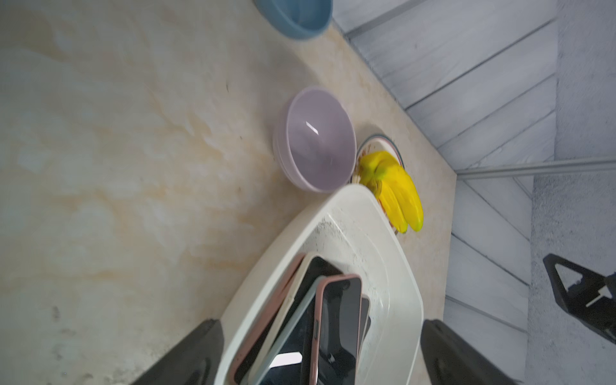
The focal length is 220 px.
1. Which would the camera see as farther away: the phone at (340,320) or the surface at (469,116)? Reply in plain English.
Between the phone at (340,320) and the surface at (469,116), the object deeper in the scene is the surface at (469,116).
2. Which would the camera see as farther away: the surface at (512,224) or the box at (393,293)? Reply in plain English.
Between the surface at (512,224) and the box at (393,293), the object deeper in the scene is the surface at (512,224).
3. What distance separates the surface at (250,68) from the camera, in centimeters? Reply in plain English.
The depth of the surface at (250,68) is 25.8 centimeters.
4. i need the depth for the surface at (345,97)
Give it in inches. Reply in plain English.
The surface at (345,97) appears at a camera distance of 15.0 inches.
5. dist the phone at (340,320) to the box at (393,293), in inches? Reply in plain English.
The estimated distance from the box at (393,293) to the phone at (340,320) is 9.4 inches.
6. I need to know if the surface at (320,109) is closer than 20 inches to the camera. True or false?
true
